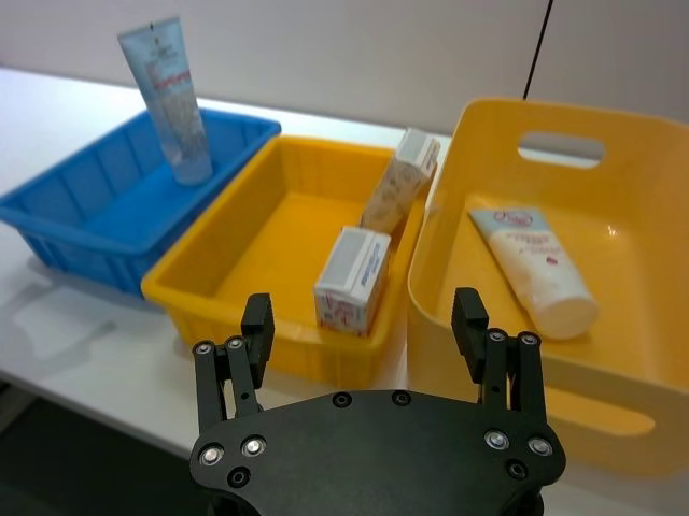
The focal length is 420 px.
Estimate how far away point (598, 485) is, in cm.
26.6
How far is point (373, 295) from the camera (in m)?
0.253
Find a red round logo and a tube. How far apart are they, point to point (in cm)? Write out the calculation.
Red round logo: pixel (520, 219), depth ≈ 40.8 cm
Tube: pixel (152, 47), depth ≈ 37.8 cm
Gap in the image plane ≈ 37.6 cm
Depth gap = 40.8 - 37.8 = 3.0 cm
Distance = √(gap in the image plane² + depth gap²) = √(37.6² + 3.0²) = 37.7 cm
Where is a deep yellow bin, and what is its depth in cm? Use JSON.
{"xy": [618, 214], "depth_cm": 41.9}
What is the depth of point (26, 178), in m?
0.513
